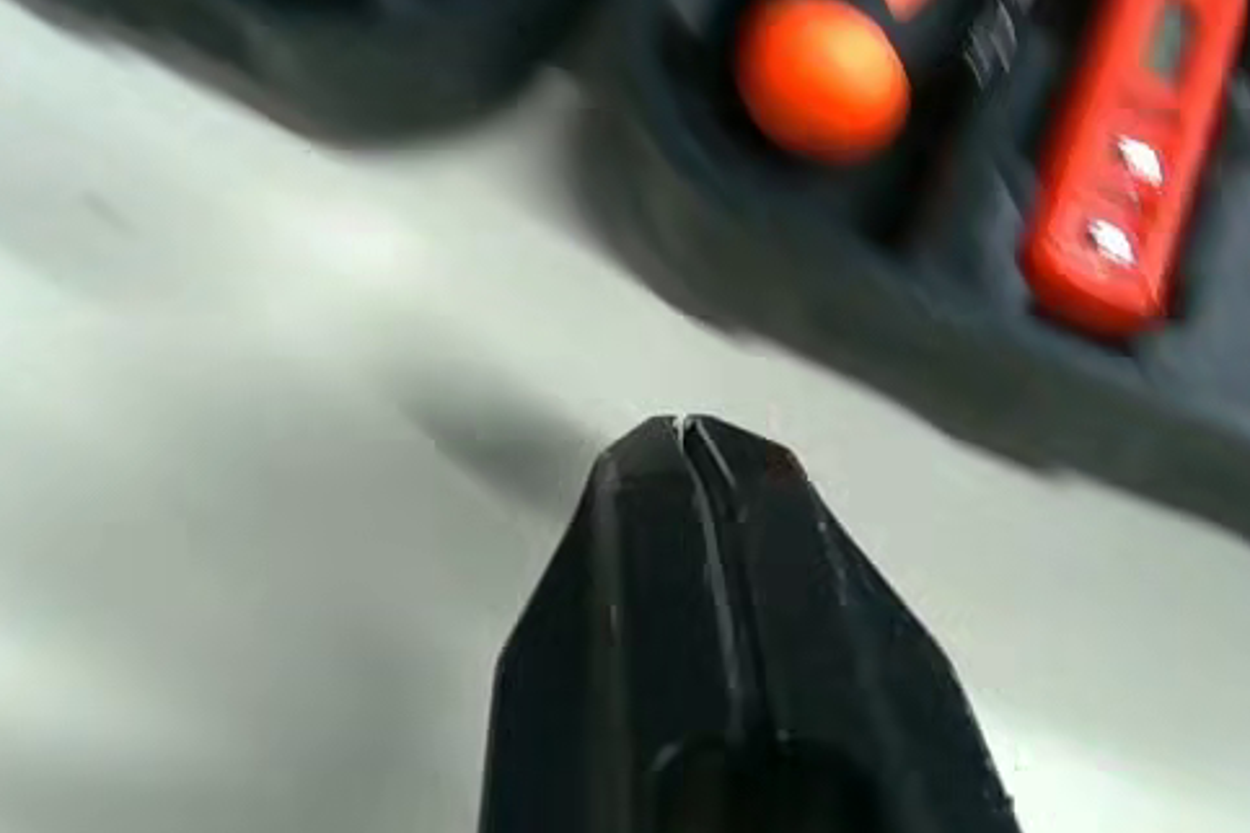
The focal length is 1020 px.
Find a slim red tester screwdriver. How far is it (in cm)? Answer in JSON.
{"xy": [1121, 172], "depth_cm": 12.1}
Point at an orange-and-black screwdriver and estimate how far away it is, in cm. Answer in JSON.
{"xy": [868, 16], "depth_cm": 12.2}
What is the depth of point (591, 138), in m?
0.140
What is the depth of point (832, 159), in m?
0.126
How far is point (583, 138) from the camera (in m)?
0.140
